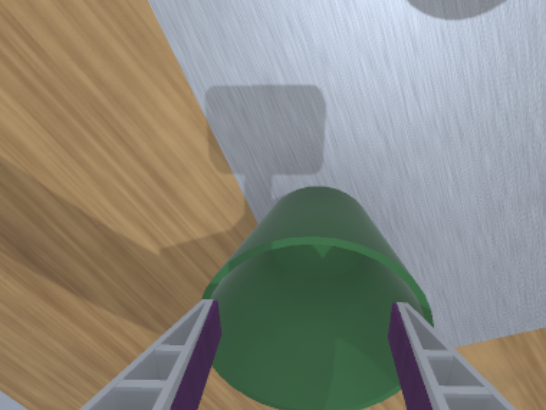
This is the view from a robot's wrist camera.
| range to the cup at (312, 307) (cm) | 19.8 |
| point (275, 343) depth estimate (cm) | 17.5 |
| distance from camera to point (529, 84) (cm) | 15.8 |
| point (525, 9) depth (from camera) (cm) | 14.6 |
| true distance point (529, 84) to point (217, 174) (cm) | 16.4 |
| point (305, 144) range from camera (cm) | 18.6 |
